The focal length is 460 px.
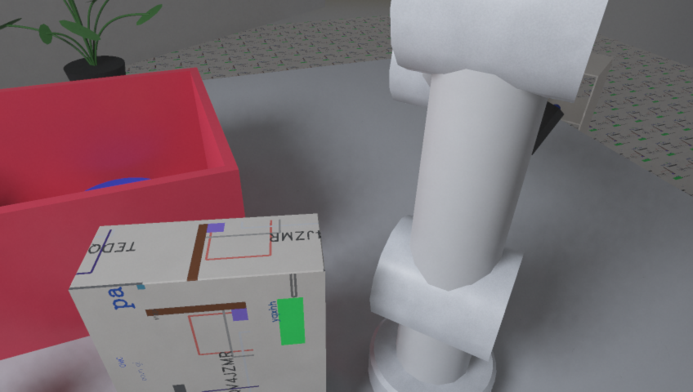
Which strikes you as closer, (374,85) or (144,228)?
(144,228)

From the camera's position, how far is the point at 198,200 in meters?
0.447

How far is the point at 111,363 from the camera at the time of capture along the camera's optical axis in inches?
12.63

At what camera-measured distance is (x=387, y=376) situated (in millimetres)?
416

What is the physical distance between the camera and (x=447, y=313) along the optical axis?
1.120ft

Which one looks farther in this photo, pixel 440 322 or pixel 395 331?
pixel 395 331

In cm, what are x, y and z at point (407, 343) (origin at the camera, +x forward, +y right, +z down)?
(40.3, 5.4, 13.0)

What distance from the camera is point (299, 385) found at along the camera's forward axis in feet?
1.195

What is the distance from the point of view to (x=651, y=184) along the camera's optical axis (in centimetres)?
75.1

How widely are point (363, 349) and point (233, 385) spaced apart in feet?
0.541

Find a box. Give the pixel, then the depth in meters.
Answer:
[207, 305], 0.299 meters

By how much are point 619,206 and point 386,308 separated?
512 millimetres

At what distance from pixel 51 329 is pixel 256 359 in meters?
0.265

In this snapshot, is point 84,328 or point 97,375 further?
point 84,328

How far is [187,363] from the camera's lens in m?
0.331

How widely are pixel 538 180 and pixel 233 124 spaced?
56.7 cm

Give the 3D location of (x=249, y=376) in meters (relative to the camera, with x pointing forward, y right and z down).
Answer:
(0.349, -0.074, 0.138)

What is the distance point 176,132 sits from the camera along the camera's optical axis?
0.700 m
